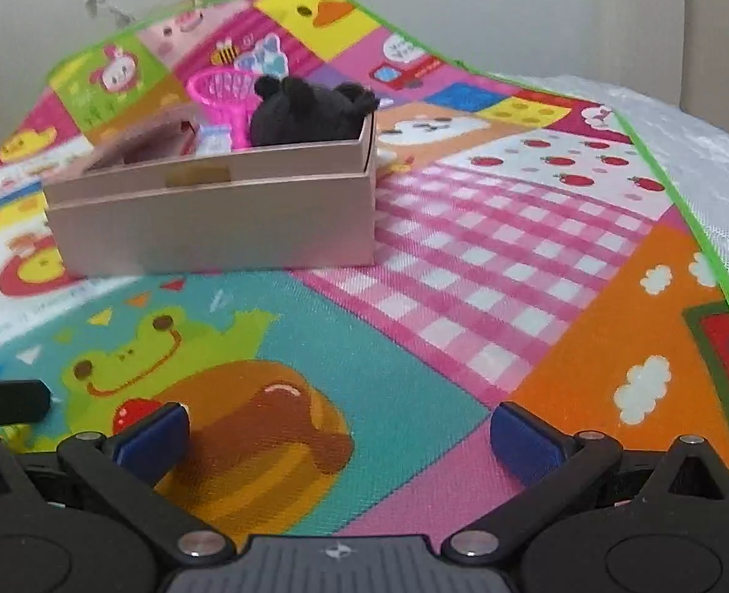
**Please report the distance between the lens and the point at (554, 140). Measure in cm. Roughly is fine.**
43 cm

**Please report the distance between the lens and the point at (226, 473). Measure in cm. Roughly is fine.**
14 cm

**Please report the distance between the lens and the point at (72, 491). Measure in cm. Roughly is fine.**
7 cm

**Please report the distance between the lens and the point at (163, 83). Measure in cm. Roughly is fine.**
70 cm

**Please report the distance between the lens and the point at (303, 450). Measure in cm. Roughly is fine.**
15 cm

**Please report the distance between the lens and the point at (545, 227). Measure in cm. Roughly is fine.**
26 cm

